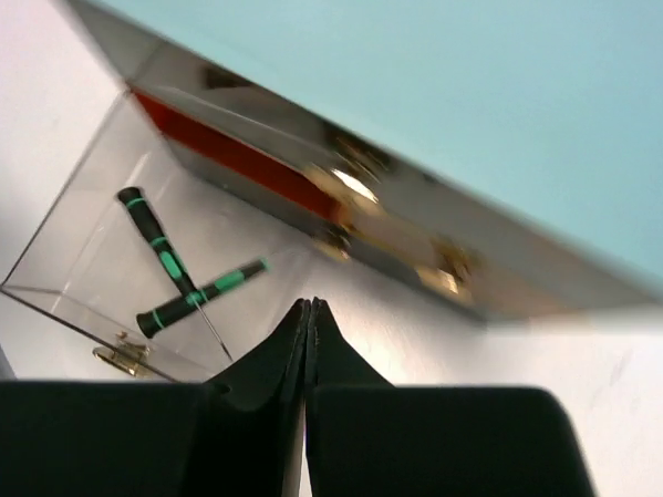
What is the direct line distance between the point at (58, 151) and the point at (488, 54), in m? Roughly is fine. 0.41 m
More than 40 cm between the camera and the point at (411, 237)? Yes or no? No
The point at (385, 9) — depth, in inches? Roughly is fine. 8 in
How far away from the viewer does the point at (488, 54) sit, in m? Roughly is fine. 0.20 m
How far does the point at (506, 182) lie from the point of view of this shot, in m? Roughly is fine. 0.19 m
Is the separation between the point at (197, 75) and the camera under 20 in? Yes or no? Yes
